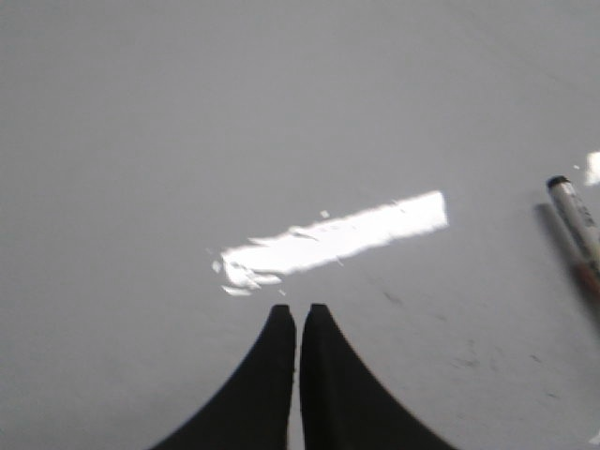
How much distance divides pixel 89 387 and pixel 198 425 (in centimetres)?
20.3

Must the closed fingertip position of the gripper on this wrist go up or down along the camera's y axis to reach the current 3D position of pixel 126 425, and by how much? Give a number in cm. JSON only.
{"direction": "down", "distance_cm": 7.4}

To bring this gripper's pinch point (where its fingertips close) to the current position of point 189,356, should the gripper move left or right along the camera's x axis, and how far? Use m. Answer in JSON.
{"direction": "left", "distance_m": 0.059}

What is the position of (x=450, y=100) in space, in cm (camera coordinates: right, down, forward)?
(11.5, -8.1, 35.6)

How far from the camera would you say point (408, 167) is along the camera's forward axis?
12.67 inches

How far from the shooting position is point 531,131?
0.351 meters

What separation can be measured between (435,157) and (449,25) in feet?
0.461

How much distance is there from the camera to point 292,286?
27.2cm

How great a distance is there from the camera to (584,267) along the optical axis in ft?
0.970

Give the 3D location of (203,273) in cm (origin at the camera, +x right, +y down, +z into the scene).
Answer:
(-5.6, 3.9, 27.0)

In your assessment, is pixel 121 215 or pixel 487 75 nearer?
pixel 121 215

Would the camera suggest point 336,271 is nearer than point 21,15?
Yes

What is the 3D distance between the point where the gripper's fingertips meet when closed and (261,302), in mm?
152

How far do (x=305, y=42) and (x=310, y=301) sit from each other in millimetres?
210

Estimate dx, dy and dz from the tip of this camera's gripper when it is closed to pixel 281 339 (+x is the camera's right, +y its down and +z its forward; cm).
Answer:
(-0.3, -0.6, -2.3)

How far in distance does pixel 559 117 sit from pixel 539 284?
5.85 inches

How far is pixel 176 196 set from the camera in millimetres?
293

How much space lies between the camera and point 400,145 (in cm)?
33.0

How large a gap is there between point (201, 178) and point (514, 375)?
218 mm

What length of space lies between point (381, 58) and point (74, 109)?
0.752 feet

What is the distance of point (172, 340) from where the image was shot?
0.251 meters

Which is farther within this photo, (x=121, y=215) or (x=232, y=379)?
(x=121, y=215)

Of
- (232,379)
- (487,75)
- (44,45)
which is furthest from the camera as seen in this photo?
(487,75)

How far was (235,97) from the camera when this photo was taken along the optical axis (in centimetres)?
33.5

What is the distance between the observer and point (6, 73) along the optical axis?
321 millimetres

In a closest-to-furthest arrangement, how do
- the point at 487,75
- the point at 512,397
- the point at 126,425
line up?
the point at 126,425
the point at 512,397
the point at 487,75

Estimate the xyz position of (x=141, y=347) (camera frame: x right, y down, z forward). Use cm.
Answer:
(-8.5, 7.5, 24.8)
